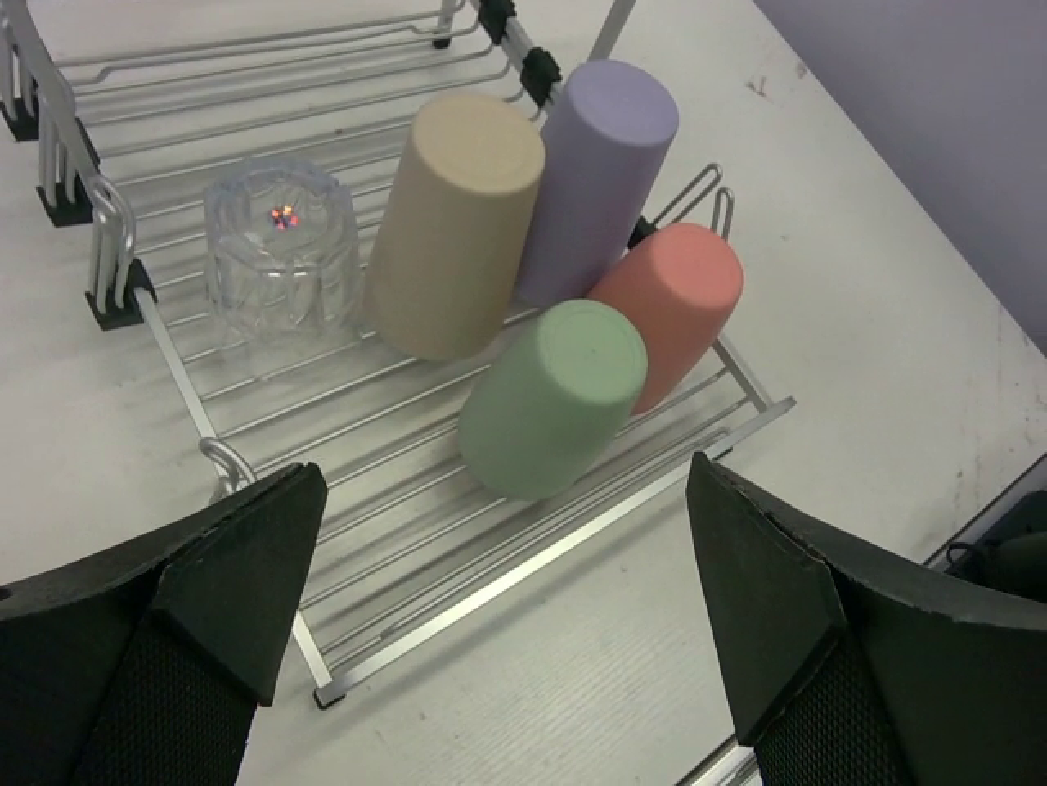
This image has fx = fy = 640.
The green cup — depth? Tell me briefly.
It's roughly 272mm from the lens.
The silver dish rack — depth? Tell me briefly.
It's roughly 428mm from the lens.
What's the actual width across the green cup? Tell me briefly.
Looks like 63mm.
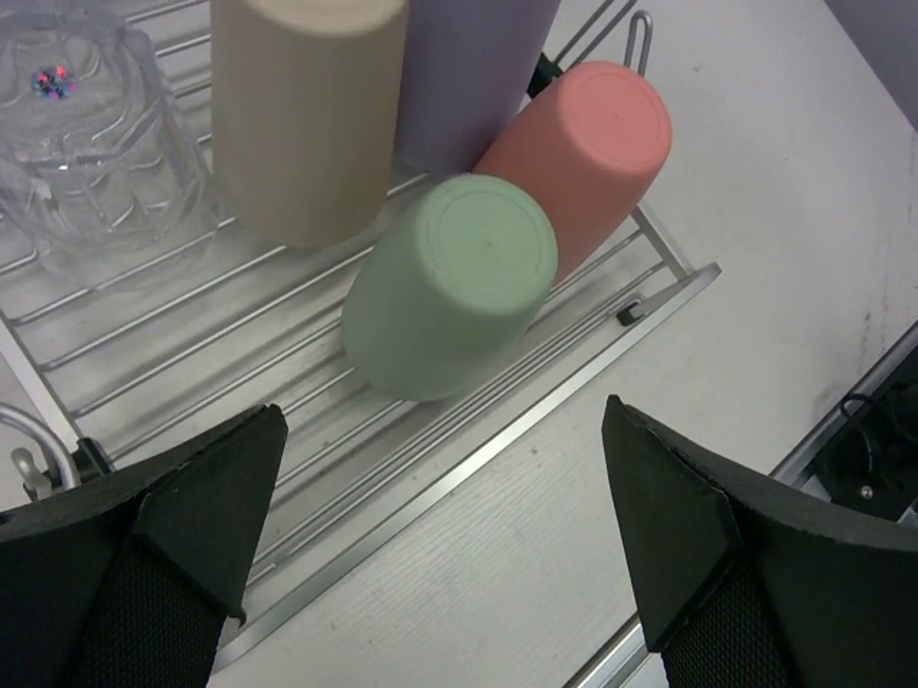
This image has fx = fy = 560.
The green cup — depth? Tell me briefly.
It's roughly 182mm from the lens.
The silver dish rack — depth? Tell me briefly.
It's roughly 285mm from the lens.
